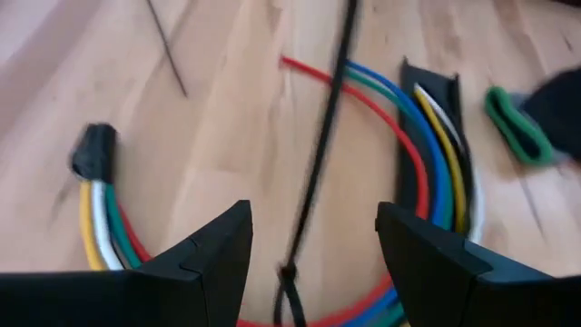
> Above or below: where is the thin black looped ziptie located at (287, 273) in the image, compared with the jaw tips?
below
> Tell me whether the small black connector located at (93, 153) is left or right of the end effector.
left
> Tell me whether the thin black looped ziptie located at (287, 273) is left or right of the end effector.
left
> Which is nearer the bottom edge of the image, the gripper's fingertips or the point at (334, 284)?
the point at (334, 284)
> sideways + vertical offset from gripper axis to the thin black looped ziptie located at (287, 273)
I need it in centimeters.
left: 1.3, down: 5.4
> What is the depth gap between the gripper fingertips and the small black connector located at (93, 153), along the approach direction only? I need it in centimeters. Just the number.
5.3
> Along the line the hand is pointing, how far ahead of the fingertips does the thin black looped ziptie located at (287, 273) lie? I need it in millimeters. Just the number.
34
